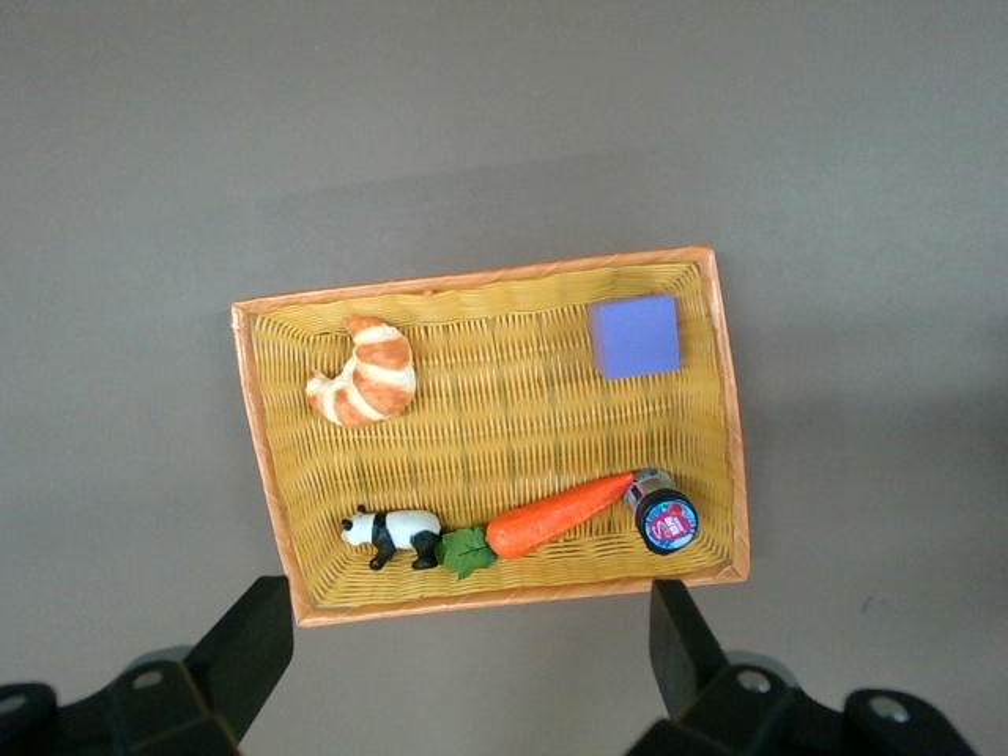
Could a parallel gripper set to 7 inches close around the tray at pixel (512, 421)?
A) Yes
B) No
B
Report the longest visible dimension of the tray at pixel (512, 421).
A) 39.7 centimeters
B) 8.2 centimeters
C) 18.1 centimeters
A
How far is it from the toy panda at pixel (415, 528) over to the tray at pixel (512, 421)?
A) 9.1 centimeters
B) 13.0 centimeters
B
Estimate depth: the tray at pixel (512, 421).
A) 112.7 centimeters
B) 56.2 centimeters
B
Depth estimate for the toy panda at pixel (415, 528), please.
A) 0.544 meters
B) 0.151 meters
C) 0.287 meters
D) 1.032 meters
A
